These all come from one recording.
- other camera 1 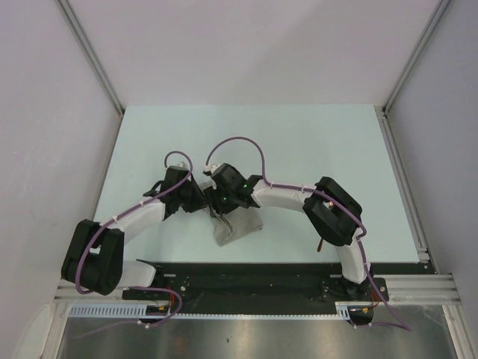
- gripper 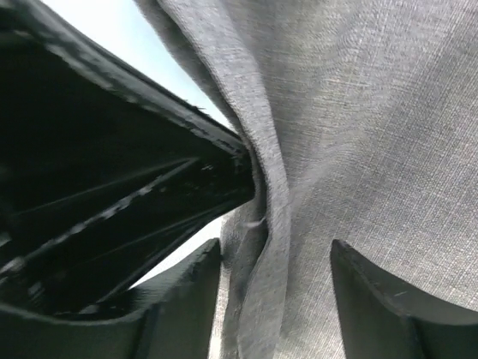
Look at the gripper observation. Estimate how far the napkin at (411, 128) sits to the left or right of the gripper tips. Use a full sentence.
The arm's lateral step to align the jaws with the napkin at (411, 128) is 0.059 metres to the right.
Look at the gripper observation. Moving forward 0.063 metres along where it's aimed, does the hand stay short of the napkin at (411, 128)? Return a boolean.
false
